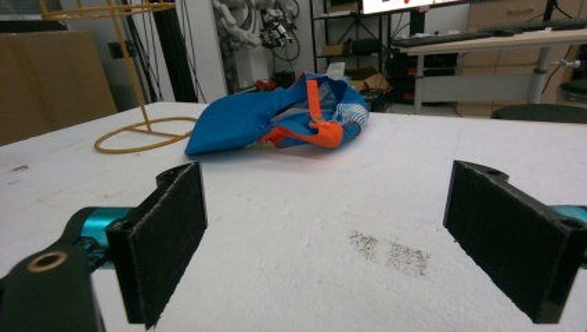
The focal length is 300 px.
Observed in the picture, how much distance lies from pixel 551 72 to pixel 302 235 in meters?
2.261

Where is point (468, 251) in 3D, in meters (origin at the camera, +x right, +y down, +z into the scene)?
(0.054, 0.027, 0.093)

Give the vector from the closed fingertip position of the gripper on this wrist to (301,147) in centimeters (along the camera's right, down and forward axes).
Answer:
(0.0, -2.9, 25.3)

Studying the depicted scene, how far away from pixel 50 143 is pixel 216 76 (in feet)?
7.217

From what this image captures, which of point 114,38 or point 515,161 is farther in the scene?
point 114,38

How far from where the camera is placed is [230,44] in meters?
3.029

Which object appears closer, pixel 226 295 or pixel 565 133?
pixel 226 295

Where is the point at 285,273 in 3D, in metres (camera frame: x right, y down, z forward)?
(-0.005, 0.065, 0.181)

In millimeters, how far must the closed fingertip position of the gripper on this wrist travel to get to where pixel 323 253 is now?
96

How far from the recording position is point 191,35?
2313 millimetres

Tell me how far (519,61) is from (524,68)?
54mm

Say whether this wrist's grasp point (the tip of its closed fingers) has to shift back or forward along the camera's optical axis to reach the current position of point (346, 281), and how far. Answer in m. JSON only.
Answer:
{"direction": "forward", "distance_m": 0.058}

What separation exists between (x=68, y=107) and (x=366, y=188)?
196.2 cm

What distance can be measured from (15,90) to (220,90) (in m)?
1.391

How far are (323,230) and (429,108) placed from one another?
2742 millimetres

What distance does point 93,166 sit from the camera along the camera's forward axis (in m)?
0.377

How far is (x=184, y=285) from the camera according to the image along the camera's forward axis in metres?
0.180

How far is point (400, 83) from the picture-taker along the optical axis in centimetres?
277.7

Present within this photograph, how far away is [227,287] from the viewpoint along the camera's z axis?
0.176m

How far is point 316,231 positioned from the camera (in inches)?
8.46

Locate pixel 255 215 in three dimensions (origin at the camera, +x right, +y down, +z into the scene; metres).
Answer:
(-0.030, 0.040, 0.241)

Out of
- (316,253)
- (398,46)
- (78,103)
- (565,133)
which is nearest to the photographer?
(316,253)

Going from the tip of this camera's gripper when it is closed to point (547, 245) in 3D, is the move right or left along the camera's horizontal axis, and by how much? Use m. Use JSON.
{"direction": "right", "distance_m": 0.046}

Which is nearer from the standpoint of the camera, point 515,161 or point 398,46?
point 515,161

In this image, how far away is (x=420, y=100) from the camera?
1787 millimetres

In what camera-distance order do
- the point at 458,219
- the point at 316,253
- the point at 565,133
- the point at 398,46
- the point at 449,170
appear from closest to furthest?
1. the point at 458,219
2. the point at 316,253
3. the point at 449,170
4. the point at 565,133
5. the point at 398,46

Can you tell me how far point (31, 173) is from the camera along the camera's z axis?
380 millimetres
